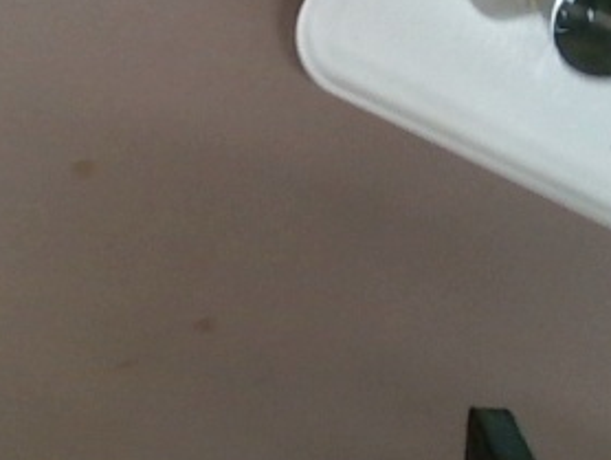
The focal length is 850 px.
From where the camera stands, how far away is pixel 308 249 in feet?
1.539

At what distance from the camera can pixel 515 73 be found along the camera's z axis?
17.43 inches

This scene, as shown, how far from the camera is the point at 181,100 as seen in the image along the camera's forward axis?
426mm

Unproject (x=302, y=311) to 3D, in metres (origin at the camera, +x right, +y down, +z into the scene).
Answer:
(-0.002, 0.044, 0.485)

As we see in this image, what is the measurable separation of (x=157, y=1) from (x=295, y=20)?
0.227ft

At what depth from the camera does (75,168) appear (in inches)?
17.03

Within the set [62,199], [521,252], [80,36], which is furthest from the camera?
[521,252]

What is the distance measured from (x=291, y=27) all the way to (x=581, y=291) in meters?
0.231

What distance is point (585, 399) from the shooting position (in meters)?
0.537

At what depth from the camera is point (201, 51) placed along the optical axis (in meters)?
0.417

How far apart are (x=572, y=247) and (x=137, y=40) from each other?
268mm

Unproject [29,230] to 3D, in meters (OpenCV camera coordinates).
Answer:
(-0.145, 0.000, 0.442)

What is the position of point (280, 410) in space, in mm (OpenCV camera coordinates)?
(-15, 103, 509)

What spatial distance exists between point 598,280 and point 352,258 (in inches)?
5.77

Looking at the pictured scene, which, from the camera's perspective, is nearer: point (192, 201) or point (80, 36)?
point (80, 36)

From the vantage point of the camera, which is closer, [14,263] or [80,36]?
[80,36]

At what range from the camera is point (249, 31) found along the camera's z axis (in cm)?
41.6

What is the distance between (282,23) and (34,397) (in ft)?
0.821

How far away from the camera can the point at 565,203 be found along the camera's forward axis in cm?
47.8

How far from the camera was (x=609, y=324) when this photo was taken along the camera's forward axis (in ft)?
1.697

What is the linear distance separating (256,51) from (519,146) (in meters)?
0.151

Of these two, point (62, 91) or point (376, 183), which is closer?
point (62, 91)

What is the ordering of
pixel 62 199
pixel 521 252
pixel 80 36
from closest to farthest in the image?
pixel 80 36
pixel 62 199
pixel 521 252
